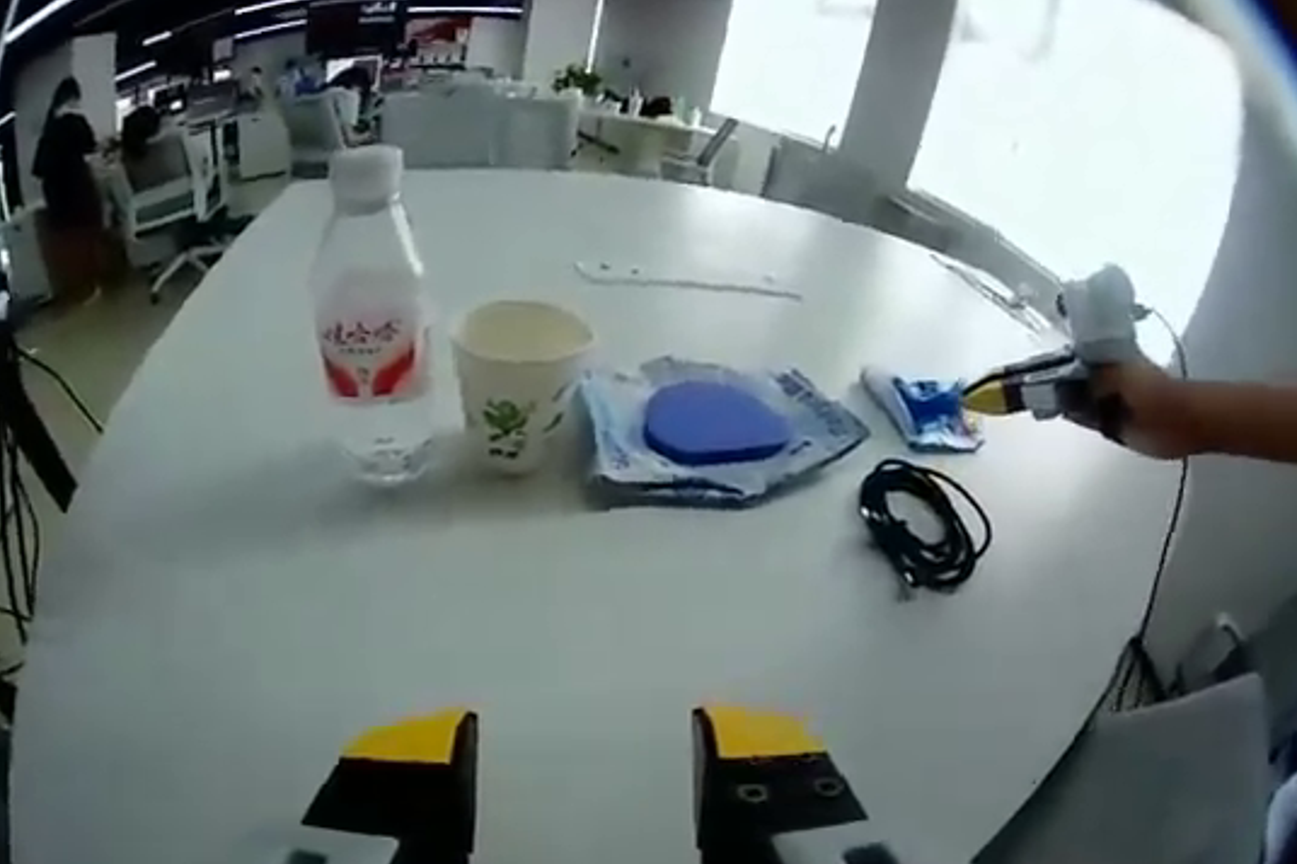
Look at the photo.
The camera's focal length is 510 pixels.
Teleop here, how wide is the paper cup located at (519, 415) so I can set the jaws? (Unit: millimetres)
62mm
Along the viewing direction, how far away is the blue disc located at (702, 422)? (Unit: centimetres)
33.5cm
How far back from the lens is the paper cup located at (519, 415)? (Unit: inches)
10.3in
